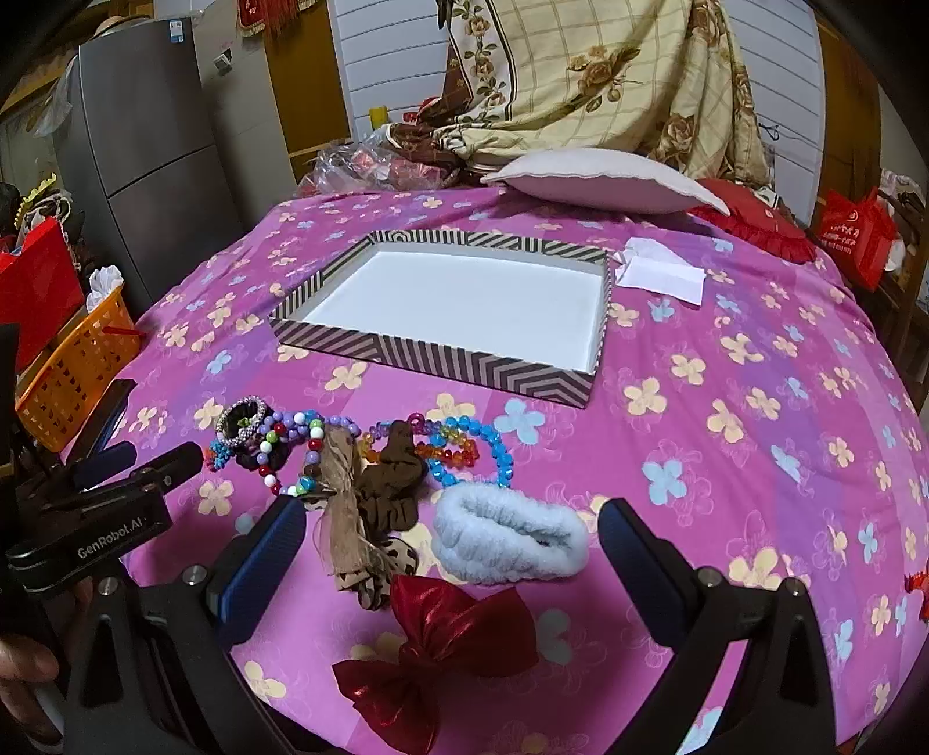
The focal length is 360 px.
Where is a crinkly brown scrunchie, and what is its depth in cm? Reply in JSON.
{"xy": [395, 482], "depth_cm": 19.5}
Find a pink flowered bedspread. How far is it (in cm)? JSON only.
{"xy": [726, 360], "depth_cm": 27.7}
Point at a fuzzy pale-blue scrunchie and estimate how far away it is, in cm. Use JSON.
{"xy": [511, 540], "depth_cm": 15.7}
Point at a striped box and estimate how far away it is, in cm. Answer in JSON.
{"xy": [442, 360], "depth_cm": 28.1}
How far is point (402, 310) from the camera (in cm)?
37.7
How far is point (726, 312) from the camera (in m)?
0.32
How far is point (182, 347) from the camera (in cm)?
39.6
